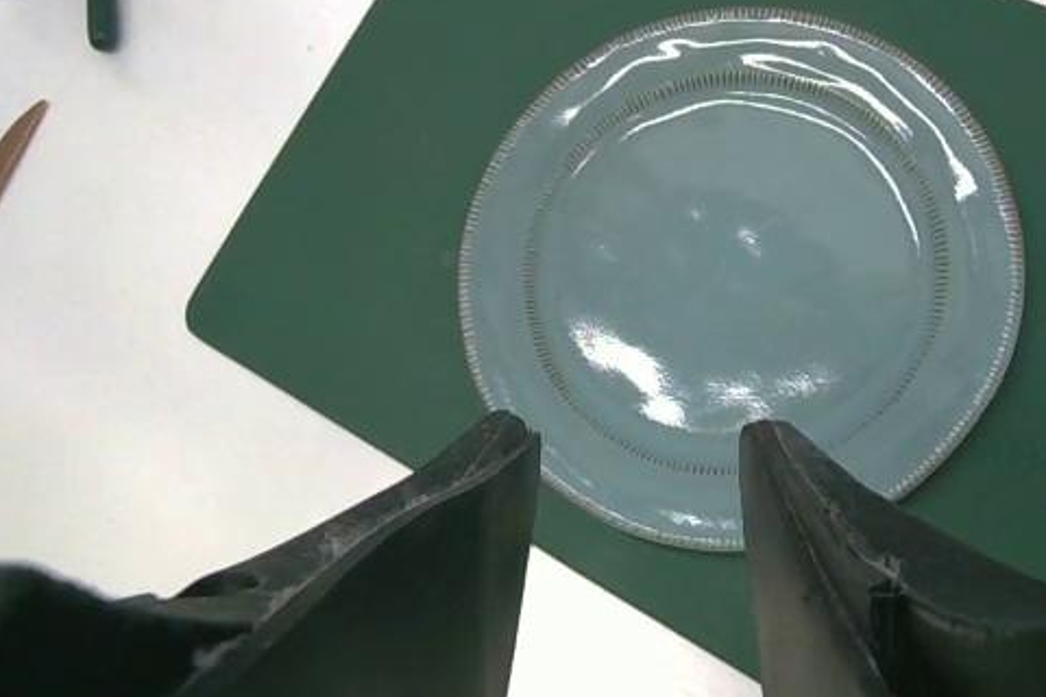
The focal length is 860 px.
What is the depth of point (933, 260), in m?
0.331
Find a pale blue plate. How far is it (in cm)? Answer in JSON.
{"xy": [746, 221], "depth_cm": 35.2}
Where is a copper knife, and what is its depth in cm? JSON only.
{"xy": [9, 149], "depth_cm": 43.9}
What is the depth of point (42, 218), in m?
0.425
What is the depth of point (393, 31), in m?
0.413
